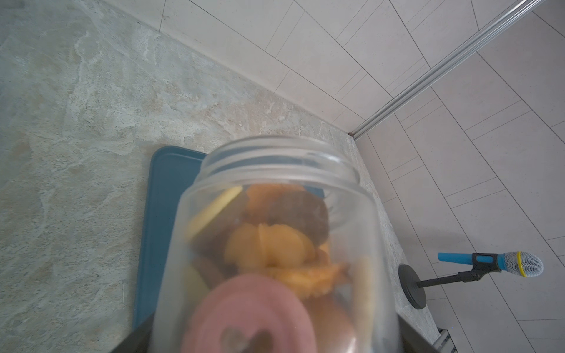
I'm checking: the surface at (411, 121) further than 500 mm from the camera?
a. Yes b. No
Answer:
a
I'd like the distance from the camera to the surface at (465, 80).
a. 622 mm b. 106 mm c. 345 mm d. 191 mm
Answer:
a
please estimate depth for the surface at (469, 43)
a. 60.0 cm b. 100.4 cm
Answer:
a
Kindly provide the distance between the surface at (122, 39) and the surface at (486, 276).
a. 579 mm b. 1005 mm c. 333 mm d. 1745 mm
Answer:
b
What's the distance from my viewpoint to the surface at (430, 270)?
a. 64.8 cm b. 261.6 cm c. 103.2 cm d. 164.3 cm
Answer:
a
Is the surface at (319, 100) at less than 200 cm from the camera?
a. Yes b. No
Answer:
a
